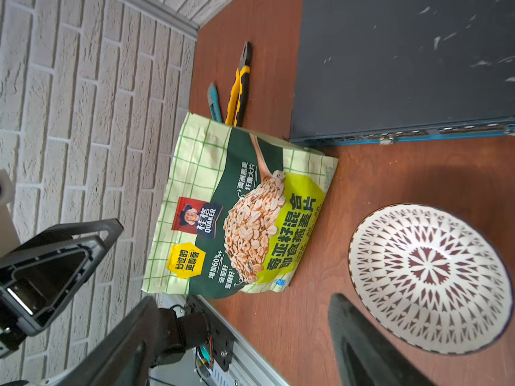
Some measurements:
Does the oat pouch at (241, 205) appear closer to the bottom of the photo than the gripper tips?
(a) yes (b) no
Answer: b
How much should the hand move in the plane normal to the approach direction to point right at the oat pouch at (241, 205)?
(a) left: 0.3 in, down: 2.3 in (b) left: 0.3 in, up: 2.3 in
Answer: a
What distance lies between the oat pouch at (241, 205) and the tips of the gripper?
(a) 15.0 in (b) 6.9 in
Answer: b
